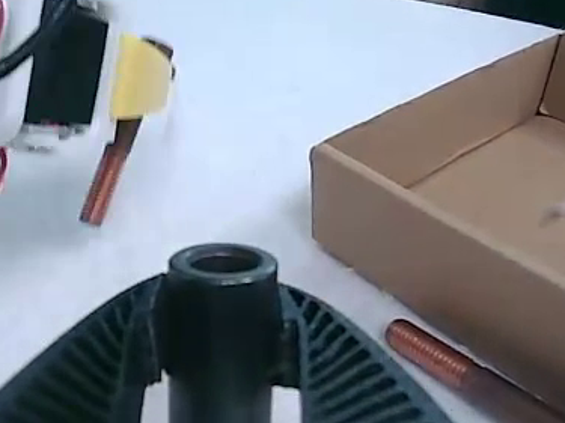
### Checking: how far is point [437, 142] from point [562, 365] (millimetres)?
Around 128 millimeters

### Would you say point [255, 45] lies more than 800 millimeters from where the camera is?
No

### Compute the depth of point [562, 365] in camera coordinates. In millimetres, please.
Around 201 millimeters

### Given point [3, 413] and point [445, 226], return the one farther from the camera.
Point [445, 226]

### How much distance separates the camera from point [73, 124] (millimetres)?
Around 238 millimeters

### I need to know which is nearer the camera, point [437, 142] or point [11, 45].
Point [11, 45]

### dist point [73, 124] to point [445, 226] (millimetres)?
Around 132 millimeters

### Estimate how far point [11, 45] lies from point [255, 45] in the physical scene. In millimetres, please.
Around 281 millimeters

